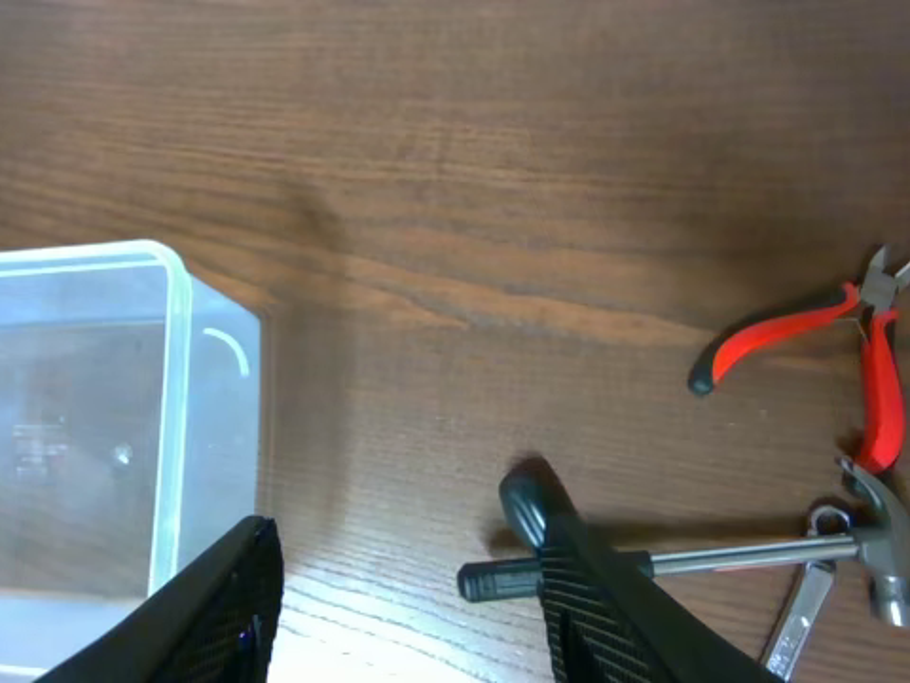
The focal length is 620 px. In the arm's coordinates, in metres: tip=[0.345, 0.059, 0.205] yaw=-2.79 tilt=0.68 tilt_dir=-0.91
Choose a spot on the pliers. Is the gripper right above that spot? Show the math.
Pliers: at (867, 300)
Where the gripper would land: (507, 505)
Error right in the image ≈ 0.161 m
Error up in the image ≈ 0.089 m
Image right, in the arm's axes = (cos(yaw), sin(yaw)) = (cos(-2.79), sin(-2.79)) = (-0.939, -0.344)
Image up, in the arm's axes = (-sin(yaw), cos(yaw)) = (0.344, -0.939)
Move = error right × image right + error up × image up = 0.161 × (-0.939, -0.344) + 0.089 × (0.344, -0.939) = (-0.121, -0.139) m
Target = tip + move = (0.345, 0.059) + (-0.121, -0.139) = (0.224, -0.080) m
Length of the move = √((-0.121)² + (-0.139)²) = 0.184 m
Lined up (within 0.02 m)? 0.184 ≥ 0.02, so no
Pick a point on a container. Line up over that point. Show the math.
Container: at (29, 380)
Where the gripper would land: (507, 505)
Error right in the image ≈ -0.294 m
Error up in the image ≈ 0.070 m
Image right, in the arm's axes = (cos(yaw), sin(yaw)) = (cos(-2.79), sin(-2.79)) = (-0.939, -0.344)
Image up, in the arm's axes = (-sin(yaw), cos(yaw)) = (0.344, -0.939)
Move = error right × image right + error up × image up = -0.294 × (-0.939, -0.344) + 0.070 × (0.344, -0.939) = (0.300, 0.035) m
Target = tip + move = (0.345, 0.059) + (0.300, 0.035) = (0.645, 0.094) m
Length of the move = √(0.300² + 0.035²) = 0.302 m
Already lined up (within 0.02 m)? 0.302 ≥ 0.02, so no
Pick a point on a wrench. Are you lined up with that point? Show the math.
Wrench: at (816, 575)
Where the gripper would land: (507, 505)
Error right in the image ≈ 0.126 m
Error up in the image ≈ -0.027 m
Image right, in the arm's axes = (cos(yaw), sin(yaw)) = (cos(-2.79), sin(-2.79)) = (-0.939, -0.344)
Image up, in the arm's axes = (-sin(yaw), cos(yaw)) = (0.344, -0.939)
Move = error right × image right + error up × image up = 0.126 × (-0.939, -0.344) + (-0.027) × (0.344, -0.939) = (-0.128, -0.018) m
Target = tip + move = (0.345, 0.059) + (-0.128, -0.018) = (0.217, 0.041) m
Length of the move = √((-0.128)² + (-0.018)²) = 0.129 m
Lined up (within 0.02 m)? 0.129 ≥ 0.02, so no
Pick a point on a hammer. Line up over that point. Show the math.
Hammer: at (880, 543)
Where the gripper would land: (507, 505)
Error right in the image ≈ 0.147 m
Error up in the image ≈ -0.014 m
Image right, in the arm's axes = (cos(yaw), sin(yaw)) = (cos(-2.79), sin(-2.79)) = (-0.939, -0.344)
Image up, in the arm's axes = (-sin(yaw), cos(yaw)) = (0.344, -0.939)
Move = error right × image right + error up × image up = 0.147 × (-0.939, -0.344) + (-0.014) × (0.344, -0.939) = (-0.143, -0.037) m
Target = tip + move = (0.345, 0.059) + (-0.143, -0.037) = (0.202, 0.022) m
Length of the move = √((-0.143)² + (-0.037)²) = 0.148 m
Already lined up (within 0.02 m)? 0.148 ≥ 0.02, so no
